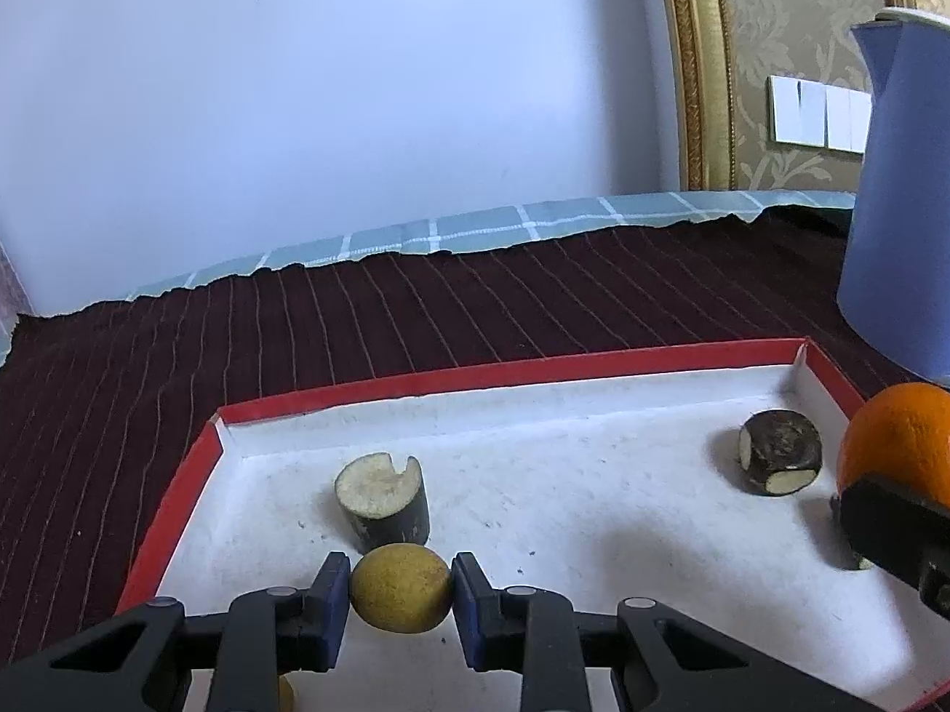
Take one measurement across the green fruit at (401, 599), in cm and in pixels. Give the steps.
True size ~ 2.5 cm
Endpoints: (401, 543), (401, 633)
Size in pixels = 633 - 543 = 90 px
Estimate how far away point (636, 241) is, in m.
0.41
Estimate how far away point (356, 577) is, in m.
0.15
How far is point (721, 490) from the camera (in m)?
0.21
